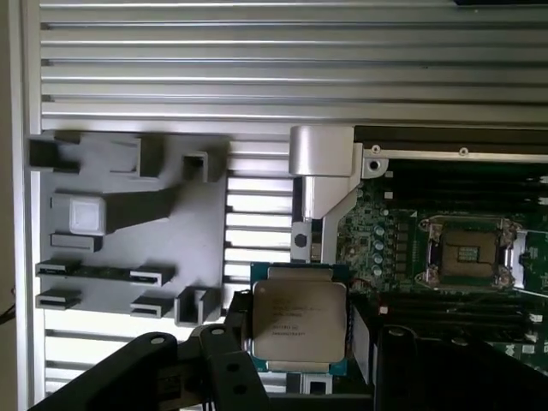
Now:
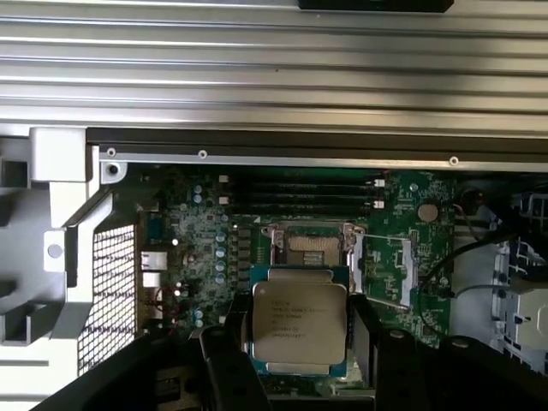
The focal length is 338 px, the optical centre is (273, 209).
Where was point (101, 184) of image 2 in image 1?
[361, 179]
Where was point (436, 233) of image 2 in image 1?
out of view
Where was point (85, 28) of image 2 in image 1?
[246, 30]
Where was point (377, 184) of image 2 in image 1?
[542, 181]
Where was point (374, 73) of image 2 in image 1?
[531, 68]
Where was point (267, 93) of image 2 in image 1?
[419, 90]
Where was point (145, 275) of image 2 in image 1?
hidden
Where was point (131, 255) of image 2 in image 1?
hidden
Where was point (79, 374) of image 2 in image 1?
hidden
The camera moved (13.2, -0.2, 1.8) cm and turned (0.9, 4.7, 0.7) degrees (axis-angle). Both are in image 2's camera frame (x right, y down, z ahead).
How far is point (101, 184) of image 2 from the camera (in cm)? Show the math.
In image 1: (361, 179)
Lens distortion: small
Without the rotation = (361, 179) rotated by (-0.9, -4.7, -0.7) degrees = (332, 184)
Disparity in x = 332 − 101 = 231 px
Pixels from centre = 332 − 273 = 59 px
Depth = (focal length × move right − pixels from centre × move ahead) ÷ disparity = (338 × 13.2 − 59 × 1.8) ÷ 231 = (4461.6 − 106.2) ÷ 231 = 4355.4 ÷ 231 = 18.9 cm
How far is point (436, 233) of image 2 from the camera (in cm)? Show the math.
In image 1: out of view, so can't triangulate
Depth by eye ≈ 34.0 cm
